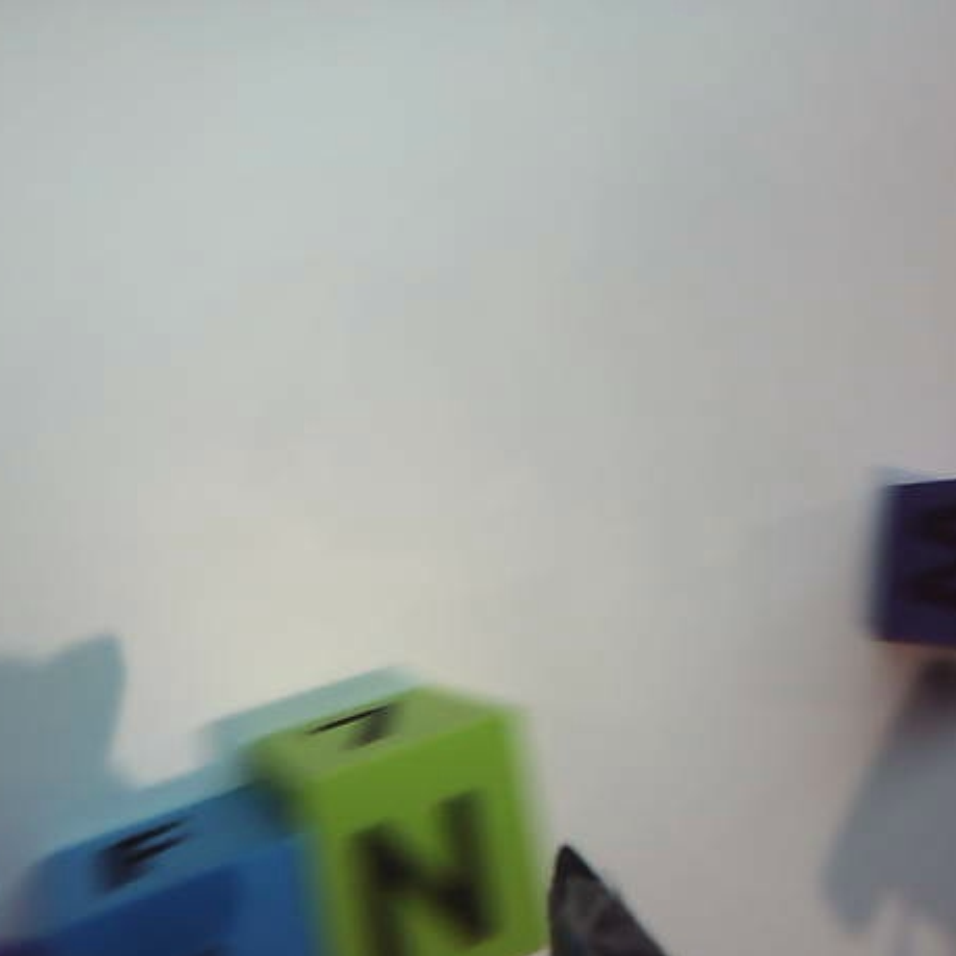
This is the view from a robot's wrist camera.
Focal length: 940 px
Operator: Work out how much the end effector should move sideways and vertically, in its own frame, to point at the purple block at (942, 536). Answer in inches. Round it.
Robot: 7 inches right, 3 inches down
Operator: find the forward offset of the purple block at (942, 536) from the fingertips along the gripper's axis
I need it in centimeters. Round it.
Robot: 19 centimeters
